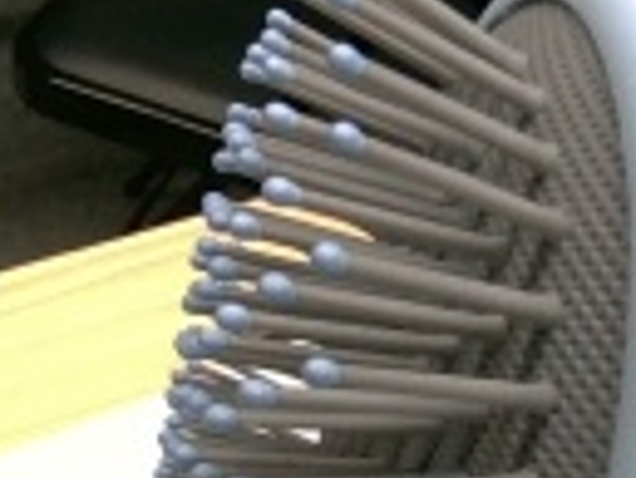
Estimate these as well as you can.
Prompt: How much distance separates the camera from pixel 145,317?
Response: I'd estimate 15.9 inches.

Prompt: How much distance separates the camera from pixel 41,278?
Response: I'd estimate 16.2 inches.

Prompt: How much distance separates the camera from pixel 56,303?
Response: I'd estimate 15.8 inches.

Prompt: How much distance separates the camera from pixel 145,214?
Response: I'd estimate 55.8 inches.

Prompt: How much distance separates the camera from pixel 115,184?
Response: I'd estimate 58.0 inches.

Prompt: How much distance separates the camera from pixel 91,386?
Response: I'd estimate 14.6 inches.

